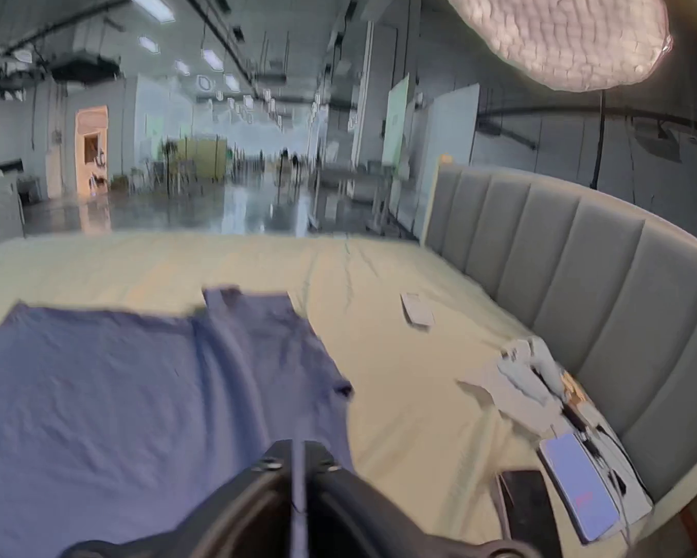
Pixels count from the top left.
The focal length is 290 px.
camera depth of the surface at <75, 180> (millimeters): 4772
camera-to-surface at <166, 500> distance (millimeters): 172
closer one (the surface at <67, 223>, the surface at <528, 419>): surface at <528, 419>
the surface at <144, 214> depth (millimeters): 3402
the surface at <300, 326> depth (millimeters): 461
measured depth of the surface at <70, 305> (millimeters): 392
